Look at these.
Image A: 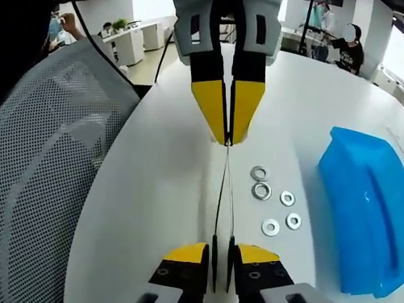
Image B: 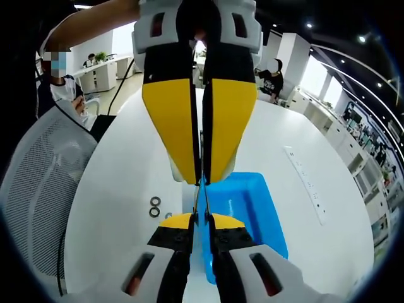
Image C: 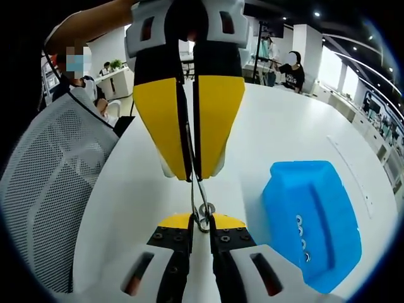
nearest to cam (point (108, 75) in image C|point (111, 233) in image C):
point (111, 233) in image C
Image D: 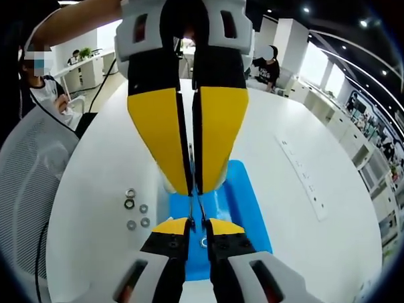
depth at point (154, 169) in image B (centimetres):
26
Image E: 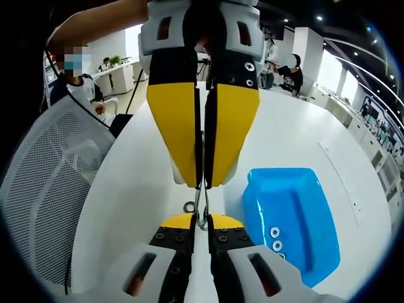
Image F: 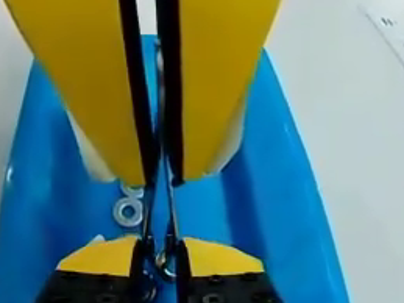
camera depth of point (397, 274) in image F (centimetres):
17
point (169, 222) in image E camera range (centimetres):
9
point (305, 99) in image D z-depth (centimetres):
219
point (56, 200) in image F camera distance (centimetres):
15
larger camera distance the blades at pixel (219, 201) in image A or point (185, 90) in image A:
point (185, 90) in image A
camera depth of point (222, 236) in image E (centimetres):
7
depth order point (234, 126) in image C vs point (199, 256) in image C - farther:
point (234, 126) in image C
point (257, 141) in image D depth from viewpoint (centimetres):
37
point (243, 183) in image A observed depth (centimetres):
16
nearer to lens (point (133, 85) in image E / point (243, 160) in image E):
point (243, 160) in image E
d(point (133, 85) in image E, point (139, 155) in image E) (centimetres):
354
